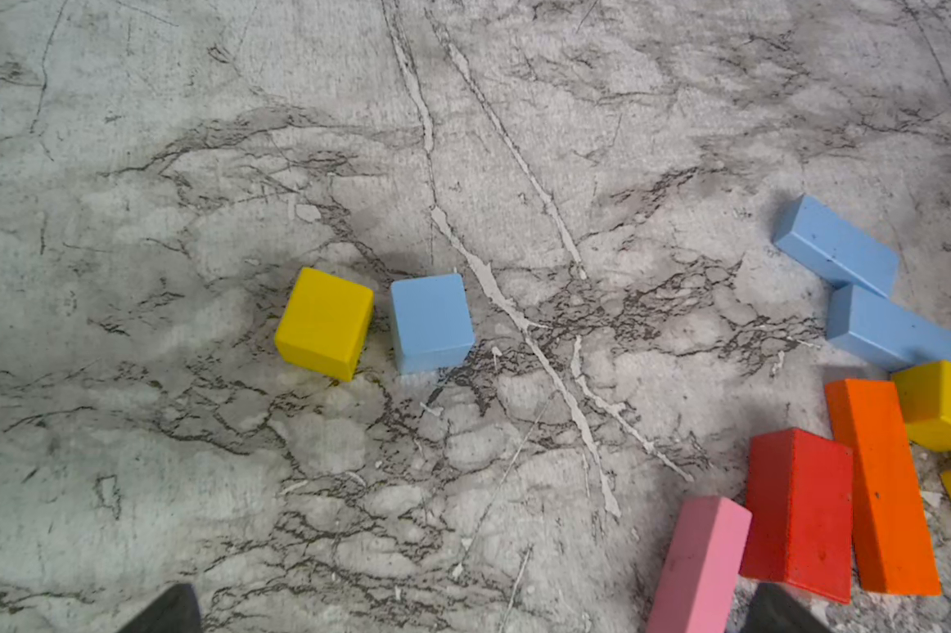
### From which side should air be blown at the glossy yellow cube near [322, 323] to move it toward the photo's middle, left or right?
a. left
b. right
a

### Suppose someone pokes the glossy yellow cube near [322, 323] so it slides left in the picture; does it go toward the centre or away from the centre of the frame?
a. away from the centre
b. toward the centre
a

